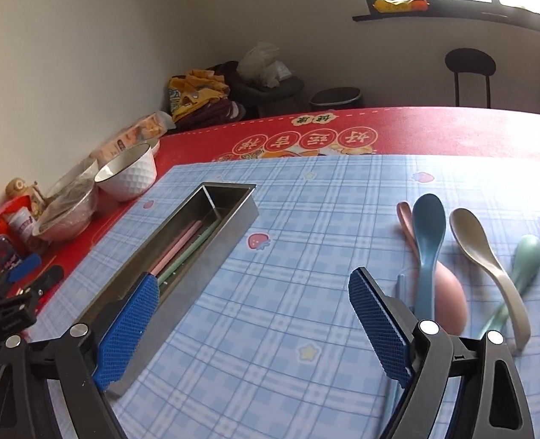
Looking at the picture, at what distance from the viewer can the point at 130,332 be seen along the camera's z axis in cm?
8.1

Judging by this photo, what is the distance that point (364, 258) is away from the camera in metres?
0.24

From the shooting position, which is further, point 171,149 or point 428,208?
point 171,149

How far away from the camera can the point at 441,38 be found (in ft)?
2.44

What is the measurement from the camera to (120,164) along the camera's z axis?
0.55m

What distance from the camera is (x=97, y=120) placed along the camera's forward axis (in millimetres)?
723

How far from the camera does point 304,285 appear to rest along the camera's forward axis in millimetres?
234

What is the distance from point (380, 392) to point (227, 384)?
116 millimetres

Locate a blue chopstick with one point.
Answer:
(401,285)

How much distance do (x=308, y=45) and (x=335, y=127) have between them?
2.755 ft

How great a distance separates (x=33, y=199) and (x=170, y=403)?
69.1 cm

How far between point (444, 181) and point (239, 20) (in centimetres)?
126.5

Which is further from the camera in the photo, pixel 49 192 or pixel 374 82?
pixel 374 82

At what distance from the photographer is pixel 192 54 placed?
106.9cm

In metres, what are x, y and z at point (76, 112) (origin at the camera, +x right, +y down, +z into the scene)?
(-0.638, -0.352, 0.646)

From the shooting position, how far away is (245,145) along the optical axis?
0.52 meters

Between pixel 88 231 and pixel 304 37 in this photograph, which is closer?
pixel 88 231

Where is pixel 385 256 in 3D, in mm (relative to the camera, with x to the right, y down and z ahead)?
(109, 35, 230)
